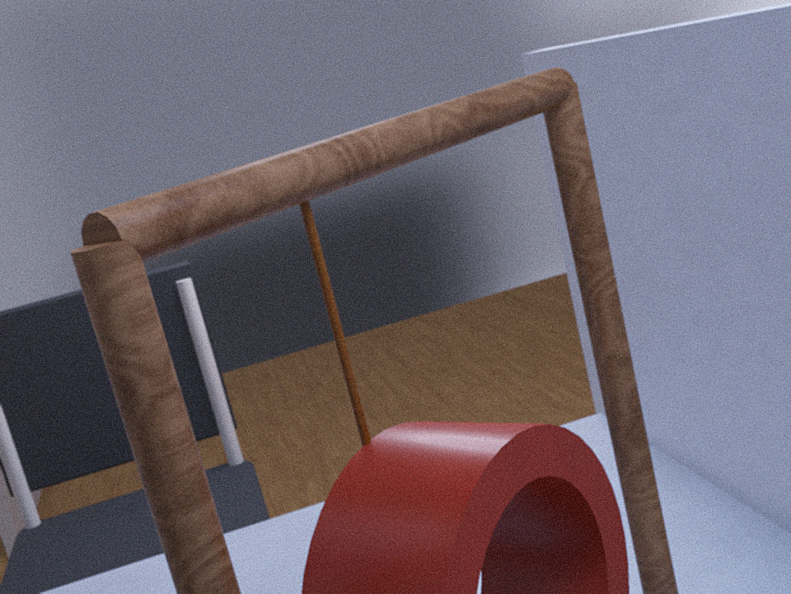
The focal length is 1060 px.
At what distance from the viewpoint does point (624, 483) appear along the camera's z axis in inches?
17.76

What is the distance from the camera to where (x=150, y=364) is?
0.25m

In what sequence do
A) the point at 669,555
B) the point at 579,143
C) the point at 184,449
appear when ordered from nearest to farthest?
the point at 184,449
the point at 579,143
the point at 669,555

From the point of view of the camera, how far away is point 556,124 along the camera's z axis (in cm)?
41.6

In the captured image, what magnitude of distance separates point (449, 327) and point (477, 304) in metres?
0.33

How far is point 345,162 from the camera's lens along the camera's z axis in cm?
30.6

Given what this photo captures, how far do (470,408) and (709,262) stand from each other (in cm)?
273.6

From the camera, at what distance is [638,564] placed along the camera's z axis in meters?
0.46

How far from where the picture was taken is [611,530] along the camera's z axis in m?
0.34

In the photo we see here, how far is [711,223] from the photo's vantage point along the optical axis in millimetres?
634

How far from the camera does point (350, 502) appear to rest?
0.30 m

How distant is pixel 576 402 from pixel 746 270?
8.613ft

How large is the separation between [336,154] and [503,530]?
140 millimetres

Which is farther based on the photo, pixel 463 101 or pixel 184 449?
pixel 463 101

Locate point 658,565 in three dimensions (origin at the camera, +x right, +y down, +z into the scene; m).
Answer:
(0.114, 0.116, 0.456)

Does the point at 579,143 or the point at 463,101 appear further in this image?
the point at 579,143

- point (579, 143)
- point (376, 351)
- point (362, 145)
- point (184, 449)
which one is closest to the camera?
point (184, 449)

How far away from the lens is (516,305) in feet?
14.72

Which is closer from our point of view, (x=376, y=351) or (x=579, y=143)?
(x=579, y=143)

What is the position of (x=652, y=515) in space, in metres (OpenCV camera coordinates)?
(0.110, 0.093, 0.451)

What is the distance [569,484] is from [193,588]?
120 millimetres

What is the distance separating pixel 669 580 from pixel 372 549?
222 mm

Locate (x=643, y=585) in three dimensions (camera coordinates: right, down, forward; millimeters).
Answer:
(109, 126, 463)
